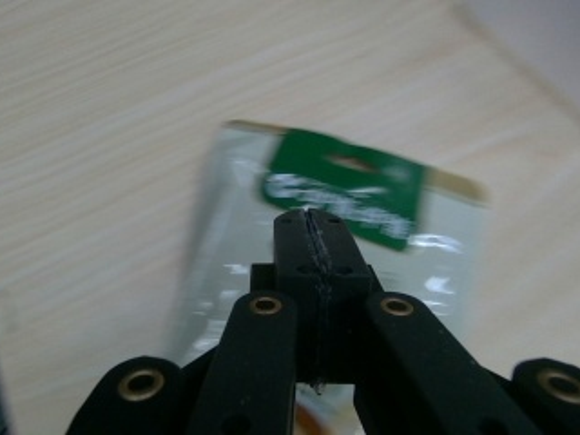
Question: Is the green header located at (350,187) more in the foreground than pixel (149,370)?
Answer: no

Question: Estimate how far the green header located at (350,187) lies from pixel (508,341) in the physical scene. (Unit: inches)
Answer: around 3.5in

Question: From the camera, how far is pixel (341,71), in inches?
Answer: around 8.6in

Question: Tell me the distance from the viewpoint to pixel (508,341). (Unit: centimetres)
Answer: around 15.9cm

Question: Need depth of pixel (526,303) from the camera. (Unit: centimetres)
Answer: around 16.6cm

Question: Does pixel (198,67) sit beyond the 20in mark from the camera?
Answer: no

